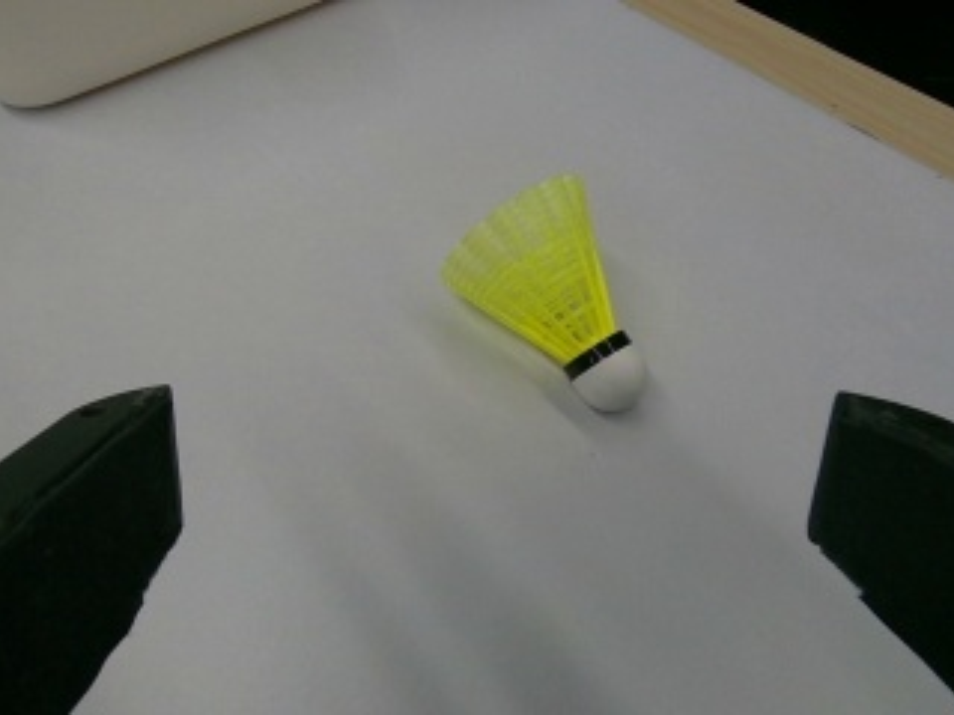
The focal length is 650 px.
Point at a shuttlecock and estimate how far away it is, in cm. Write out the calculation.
Position in the image: (550, 290)
Edges: (494, 212), (640, 358)
Size in pixels = sqrt((640 - 494)^2 + (358 - 212)^2) = 206 px
Actual size: about 7.3 cm
Distance = focal length * actual size / size in pixels = 650 * 7.3 / 206 = 23.0 cm
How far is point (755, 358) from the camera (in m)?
0.251
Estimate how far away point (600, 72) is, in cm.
35.7
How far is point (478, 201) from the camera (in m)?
0.300
